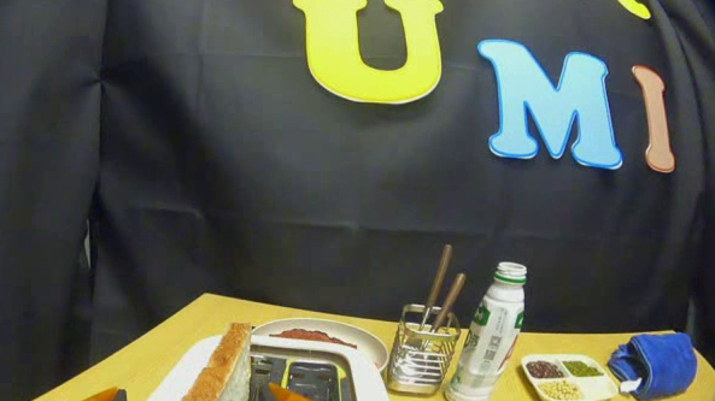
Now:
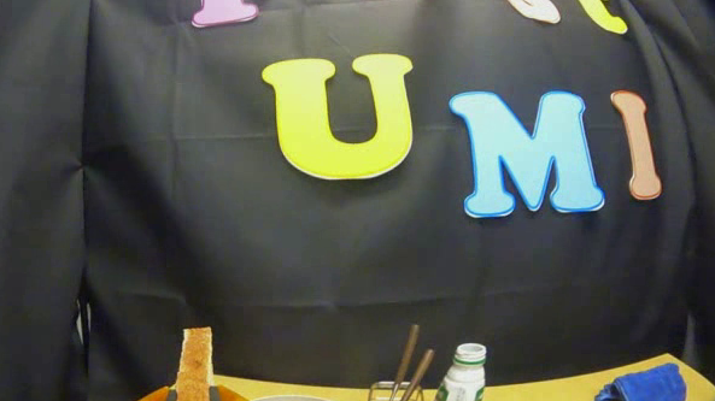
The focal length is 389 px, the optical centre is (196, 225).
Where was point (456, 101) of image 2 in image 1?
[484, 45]
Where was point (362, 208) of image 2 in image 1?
[388, 134]
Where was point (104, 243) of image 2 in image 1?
[119, 160]
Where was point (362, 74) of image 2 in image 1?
[393, 8]
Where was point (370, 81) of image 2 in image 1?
[401, 15]
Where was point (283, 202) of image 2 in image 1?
[309, 120]
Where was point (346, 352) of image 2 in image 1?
[366, 281]
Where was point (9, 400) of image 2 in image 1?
[9, 323]
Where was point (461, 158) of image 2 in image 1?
[487, 98]
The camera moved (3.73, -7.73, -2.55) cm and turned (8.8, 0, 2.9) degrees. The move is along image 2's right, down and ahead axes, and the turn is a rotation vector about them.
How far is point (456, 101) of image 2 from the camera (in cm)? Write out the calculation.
In image 1: (484, 45)
Lens distortion: too large to triangulate
Estimated depth: about 62.5 cm
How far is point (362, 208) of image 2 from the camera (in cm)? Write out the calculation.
In image 1: (388, 134)
Lens distortion: too large to triangulate
Estimated depth: about 70.1 cm
